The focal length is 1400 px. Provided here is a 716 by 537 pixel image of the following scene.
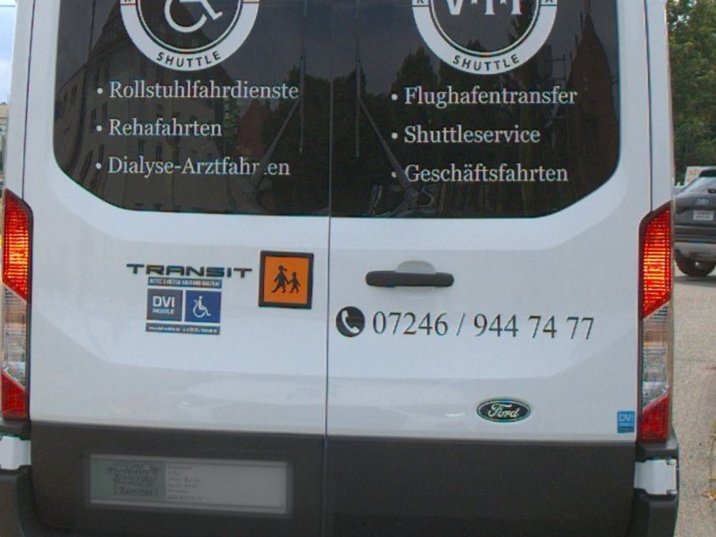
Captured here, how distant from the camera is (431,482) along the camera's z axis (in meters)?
3.85

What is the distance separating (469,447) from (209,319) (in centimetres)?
78

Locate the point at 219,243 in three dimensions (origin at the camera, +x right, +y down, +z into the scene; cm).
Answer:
(-38, -6, 388)

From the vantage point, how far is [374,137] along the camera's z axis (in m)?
3.90

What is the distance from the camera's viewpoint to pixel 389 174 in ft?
12.6

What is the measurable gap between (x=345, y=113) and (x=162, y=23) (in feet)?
1.87

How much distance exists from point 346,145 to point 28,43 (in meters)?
0.95

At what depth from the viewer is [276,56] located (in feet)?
13.4

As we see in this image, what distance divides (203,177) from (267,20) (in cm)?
47

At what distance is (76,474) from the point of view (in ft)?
12.6

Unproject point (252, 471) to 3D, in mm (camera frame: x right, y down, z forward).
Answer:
(-296, 541, 3939)

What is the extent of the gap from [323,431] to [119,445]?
0.56m

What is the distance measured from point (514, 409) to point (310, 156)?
0.85 metres

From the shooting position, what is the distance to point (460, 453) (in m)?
3.82

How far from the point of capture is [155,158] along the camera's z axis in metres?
3.82

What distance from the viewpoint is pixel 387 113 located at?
12.7ft

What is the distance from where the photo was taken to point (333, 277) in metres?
3.86

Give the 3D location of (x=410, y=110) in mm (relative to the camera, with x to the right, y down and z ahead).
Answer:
(142, -406, 3797)
